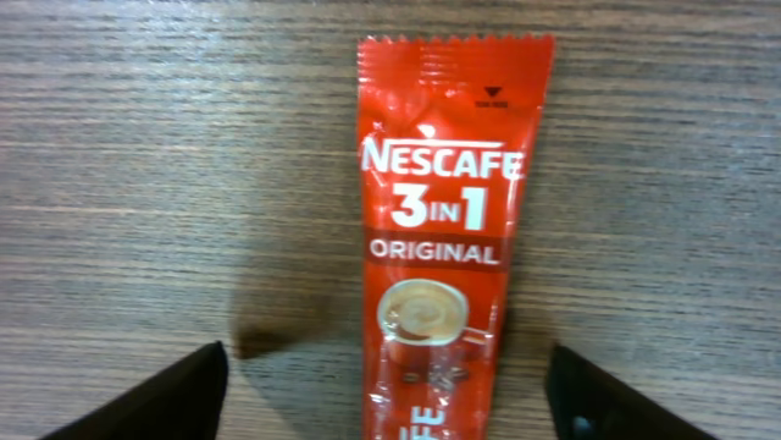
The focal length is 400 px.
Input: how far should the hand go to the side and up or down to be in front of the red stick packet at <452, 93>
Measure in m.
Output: 0.012 right, 0.062 up
